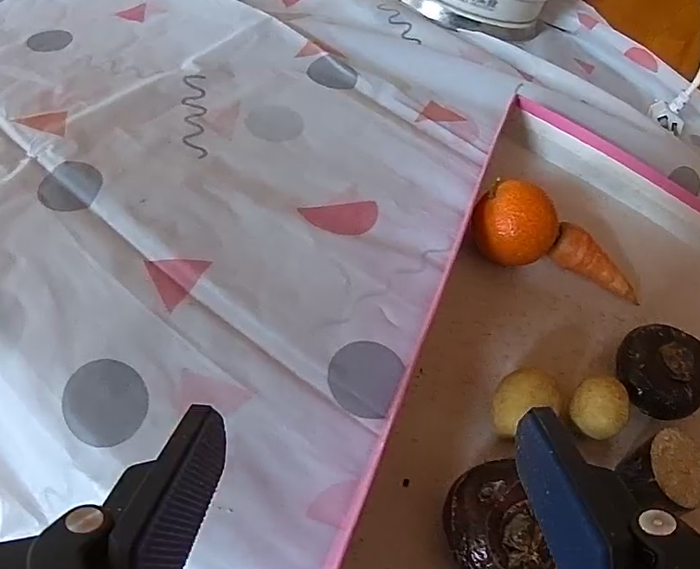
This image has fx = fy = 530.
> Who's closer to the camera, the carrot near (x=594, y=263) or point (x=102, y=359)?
point (x=102, y=359)
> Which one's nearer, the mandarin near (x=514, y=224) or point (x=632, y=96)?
mandarin near (x=514, y=224)
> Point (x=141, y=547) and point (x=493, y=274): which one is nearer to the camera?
point (x=141, y=547)
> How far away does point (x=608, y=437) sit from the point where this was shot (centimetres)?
18.4
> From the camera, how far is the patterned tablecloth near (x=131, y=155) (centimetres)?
22.9
